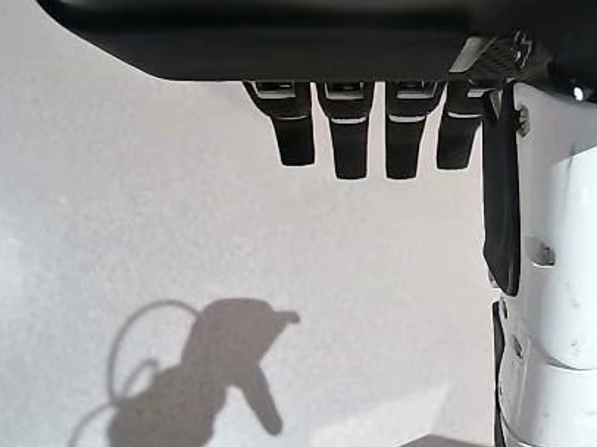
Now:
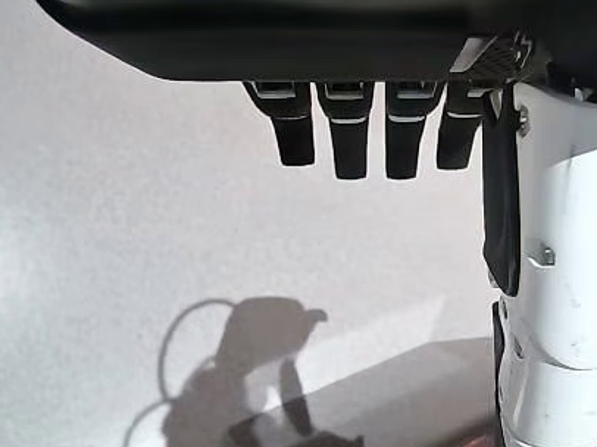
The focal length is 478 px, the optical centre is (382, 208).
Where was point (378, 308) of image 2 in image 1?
[382, 393]
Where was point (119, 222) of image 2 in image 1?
[128, 288]
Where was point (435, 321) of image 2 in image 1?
[439, 411]
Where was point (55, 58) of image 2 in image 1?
[78, 108]
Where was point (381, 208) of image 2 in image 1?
[391, 284]
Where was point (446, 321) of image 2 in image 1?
[449, 411]
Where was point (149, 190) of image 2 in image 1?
[161, 255]
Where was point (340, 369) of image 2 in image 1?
out of view
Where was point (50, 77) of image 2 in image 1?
[72, 128]
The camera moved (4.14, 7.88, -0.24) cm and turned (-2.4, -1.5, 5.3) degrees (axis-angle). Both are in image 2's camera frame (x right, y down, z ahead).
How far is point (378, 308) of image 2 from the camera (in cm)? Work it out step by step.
Same point in image 1: (382, 393)
Lens distortion: small
With the camera's turn undone = (382, 393) rotated by (2.4, 1.5, -5.3) degrees = (410, 369)
Parallax in y = 369 - 308 = 61 px
Pixels from centre = 369 - 208 = 161 px
Depth = (focal length × move down - pixels from centre × move ahead) / parallax = (478 × 7.88 - 161 × (-0.24)) / 61 = (3766.64 - (-38.64)) / 61 = 3805.28 / 61 = 62.4 cm
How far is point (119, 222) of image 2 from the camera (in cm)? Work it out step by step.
Same point in image 1: (128, 288)
Lens distortion: small
With the camera's turn undone = (128, 288) rotated by (2.4, 1.5, -5.3) degrees = (153, 289)
Parallax in y = 289 - 222 = 67 px
Pixels from centre = 289 - 208 = 81 px
Depth = (focal length × move down - pixels from centre × move ahead) / parallax = (478 × 7.88 - 81 × (-0.24)) / 67 = (3766.64 - (-19.44)) / 67 = 3786.08 / 67 = 56.5 cm
